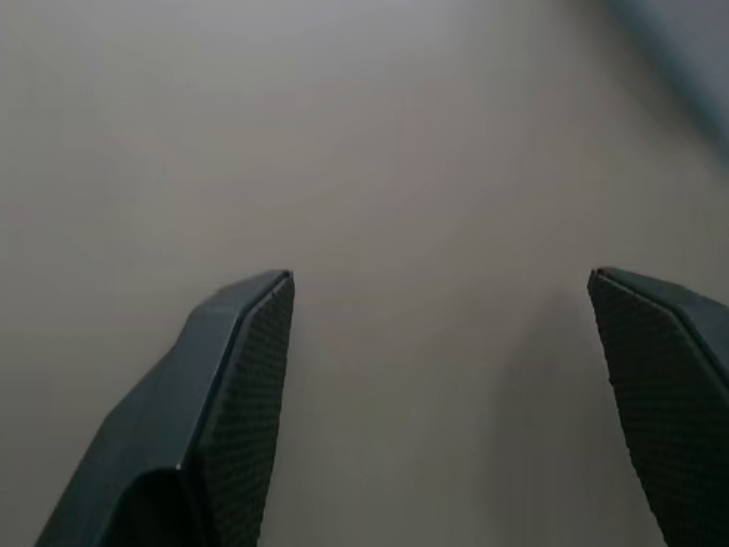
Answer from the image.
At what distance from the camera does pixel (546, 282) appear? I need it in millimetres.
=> 105
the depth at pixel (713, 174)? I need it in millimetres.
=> 123
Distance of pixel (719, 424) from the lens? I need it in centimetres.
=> 6.3
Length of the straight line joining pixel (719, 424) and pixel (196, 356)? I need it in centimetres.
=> 6.0
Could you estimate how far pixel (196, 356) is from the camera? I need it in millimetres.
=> 70
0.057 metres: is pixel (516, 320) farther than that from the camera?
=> Yes
